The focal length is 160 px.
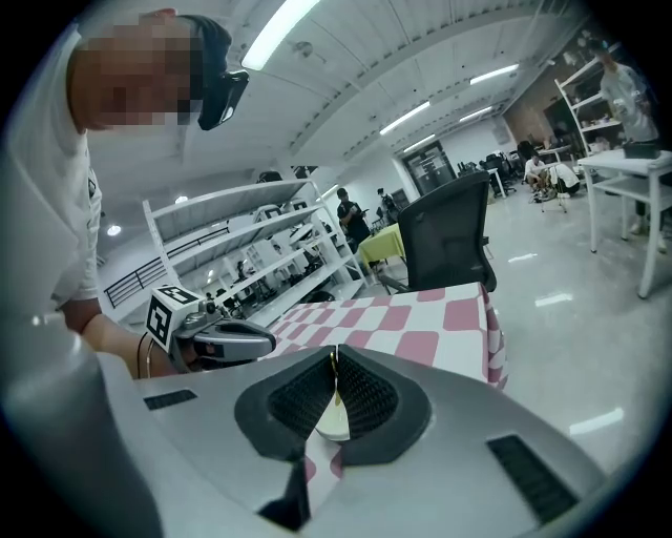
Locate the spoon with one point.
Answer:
(337, 397)

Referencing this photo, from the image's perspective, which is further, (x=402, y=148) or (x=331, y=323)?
(x=402, y=148)

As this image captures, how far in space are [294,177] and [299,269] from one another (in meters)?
2.717

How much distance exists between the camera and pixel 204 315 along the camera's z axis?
19.5 cm

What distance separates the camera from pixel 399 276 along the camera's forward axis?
231.2cm

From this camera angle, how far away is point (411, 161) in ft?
14.885

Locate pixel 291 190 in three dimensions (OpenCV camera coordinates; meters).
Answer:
(-0.679, -1.106, 2.113)

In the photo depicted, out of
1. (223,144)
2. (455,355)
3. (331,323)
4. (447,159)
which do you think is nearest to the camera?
(455,355)

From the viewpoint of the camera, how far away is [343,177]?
488.2 centimetres

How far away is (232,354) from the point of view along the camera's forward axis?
167mm

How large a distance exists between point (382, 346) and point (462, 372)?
0.155 m

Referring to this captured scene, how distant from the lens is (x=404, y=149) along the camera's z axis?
13.934 ft

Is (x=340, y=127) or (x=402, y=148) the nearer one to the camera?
(x=340, y=127)

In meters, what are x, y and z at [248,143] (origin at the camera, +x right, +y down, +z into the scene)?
(-1.402, -1.930, 1.909)

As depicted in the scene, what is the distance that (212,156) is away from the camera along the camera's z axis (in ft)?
5.302

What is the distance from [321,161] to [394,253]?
282.6cm

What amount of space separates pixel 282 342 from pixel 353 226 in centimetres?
248.3

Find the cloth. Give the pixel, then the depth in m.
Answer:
[420, 327], 0.283 m

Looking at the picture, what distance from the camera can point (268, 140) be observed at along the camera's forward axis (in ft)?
6.870
